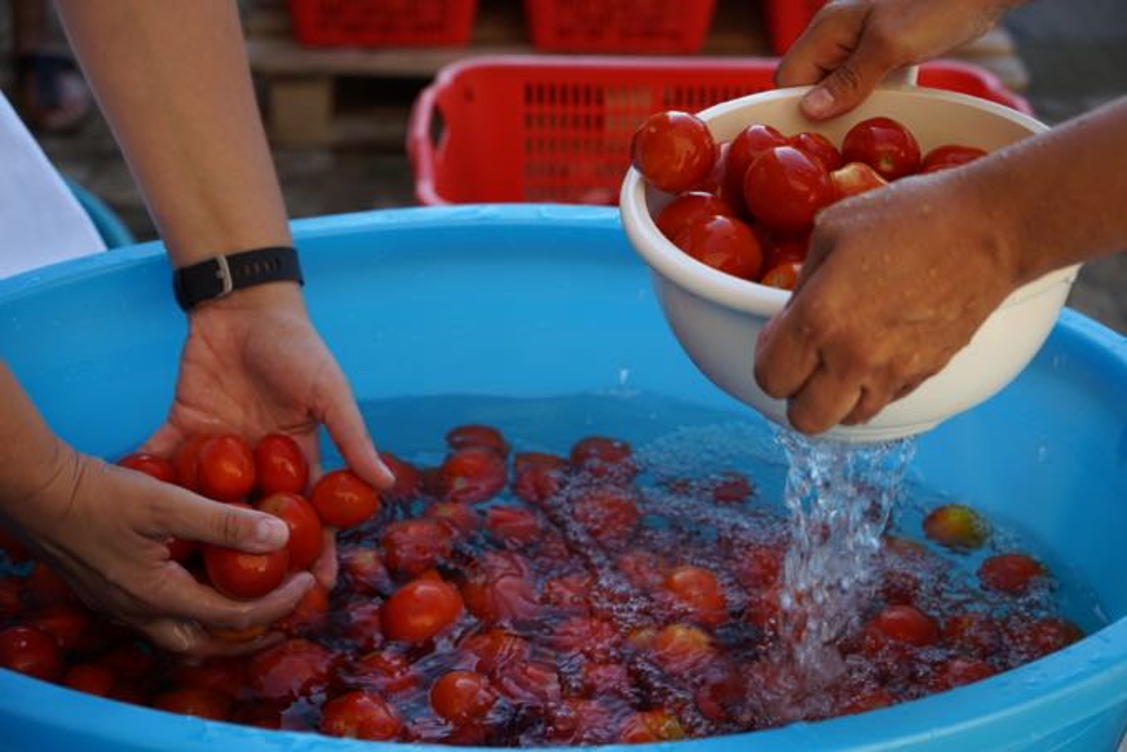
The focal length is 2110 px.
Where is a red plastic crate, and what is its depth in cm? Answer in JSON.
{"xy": [582, 121], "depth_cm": 209.3}
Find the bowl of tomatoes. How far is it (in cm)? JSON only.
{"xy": [769, 206], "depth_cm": 119.3}
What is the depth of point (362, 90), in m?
2.806
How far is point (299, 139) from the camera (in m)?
2.687
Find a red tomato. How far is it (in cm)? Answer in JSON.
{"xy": [723, 245], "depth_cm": 116.3}
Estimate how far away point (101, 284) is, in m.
1.591
